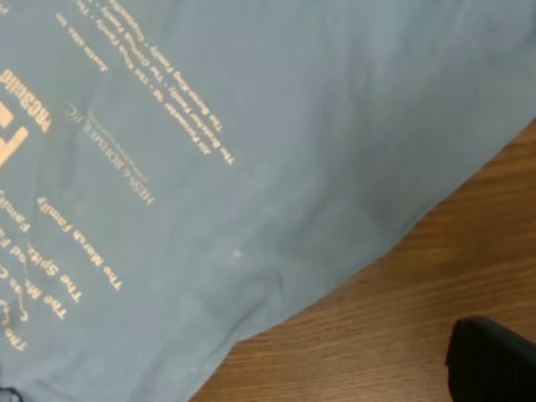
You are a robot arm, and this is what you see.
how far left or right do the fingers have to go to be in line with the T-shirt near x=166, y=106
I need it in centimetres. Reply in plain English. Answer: The lateral move that lines the hand up with the T-shirt near x=166, y=106 is 3.5 centimetres to the left.
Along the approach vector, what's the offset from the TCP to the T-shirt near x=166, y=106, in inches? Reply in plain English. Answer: The approach-axis offset between the TCP and the T-shirt near x=166, y=106 is 9.9 inches.
